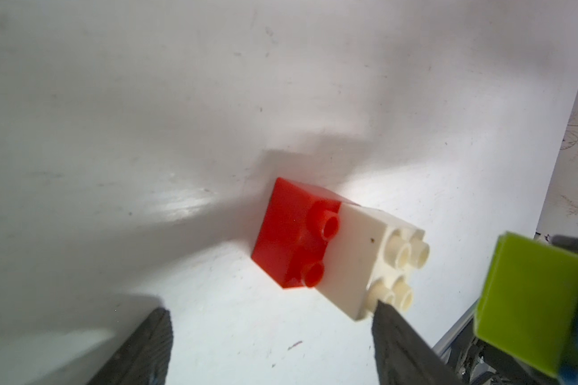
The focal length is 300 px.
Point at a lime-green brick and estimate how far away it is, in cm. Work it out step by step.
Pixel: (522, 305)
Edges: (512, 356), (548, 245)
Size in the image = √((548 − 512)² + (356 − 245)²) = 117 px
Actual size ≈ 3.1 cm
Distance = focal length × actual size ÷ size in the image = 300 × 3.1 ÷ 117 = 7.9 cm
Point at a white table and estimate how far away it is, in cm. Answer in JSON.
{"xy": [59, 73], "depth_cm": 6.2}
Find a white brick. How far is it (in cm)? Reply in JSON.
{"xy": [373, 258], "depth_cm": 9.5}
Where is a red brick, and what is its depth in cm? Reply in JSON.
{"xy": [290, 233], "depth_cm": 10.2}
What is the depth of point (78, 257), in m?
0.07
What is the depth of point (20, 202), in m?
0.06
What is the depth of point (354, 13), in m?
0.11
